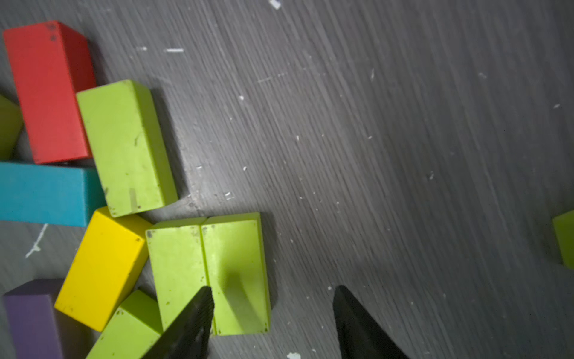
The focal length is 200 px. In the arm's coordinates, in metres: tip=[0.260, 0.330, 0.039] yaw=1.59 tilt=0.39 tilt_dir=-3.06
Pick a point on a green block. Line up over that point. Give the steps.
Green block: pixel (235, 273)
Going straight down, the gripper lands at: (279, 270)
Gap right in the image ≈ -0.023 m
Gap up in the image ≈ 0.004 m
Image right, in the arm's axes = (cos(yaw), sin(yaw)) = (cos(1.59), sin(1.59)) = (-0.019, 1.000)
Image up, in the arm's axes = (-sin(yaw), cos(yaw)) = (-1.000, -0.019)
Move = gap right × image right + gap up × image up = -0.023 × (-0.019, 1.000) + 0.004 × (-1.000, -0.019) = (-0.004, -0.023) m
Target = tip + move = (0.260, 0.330) + (-0.004, -0.023) = (0.256, 0.307) m
Distance to move = √((-0.004)² + (-0.023)²) = 0.023 m
Lined up before moving (within 0.02 m)? 0.023 ≥ 0.02, so no
